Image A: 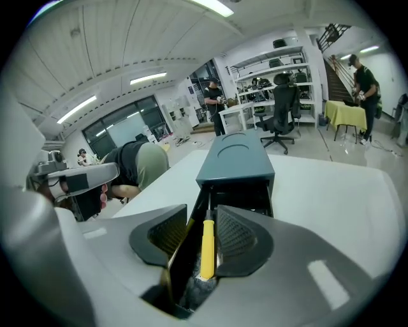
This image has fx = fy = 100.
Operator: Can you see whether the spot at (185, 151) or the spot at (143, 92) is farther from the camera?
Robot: The spot at (143, 92).
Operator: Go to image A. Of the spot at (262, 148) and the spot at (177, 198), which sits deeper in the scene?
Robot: The spot at (177, 198).
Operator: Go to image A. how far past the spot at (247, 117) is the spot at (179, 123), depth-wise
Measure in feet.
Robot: 4.8 feet.
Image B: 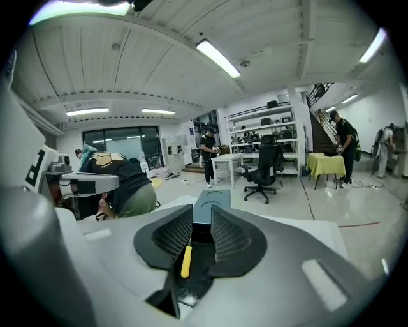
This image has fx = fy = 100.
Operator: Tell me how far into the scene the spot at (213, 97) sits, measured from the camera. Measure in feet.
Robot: 10.8 feet.
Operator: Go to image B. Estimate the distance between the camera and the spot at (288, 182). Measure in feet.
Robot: 6.1 feet.
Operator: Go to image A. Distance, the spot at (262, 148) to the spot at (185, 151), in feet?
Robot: 9.5 feet.
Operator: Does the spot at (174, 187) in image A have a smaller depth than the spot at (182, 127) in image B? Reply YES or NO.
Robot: YES.
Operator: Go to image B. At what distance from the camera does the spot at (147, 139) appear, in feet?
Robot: 14.9 feet.
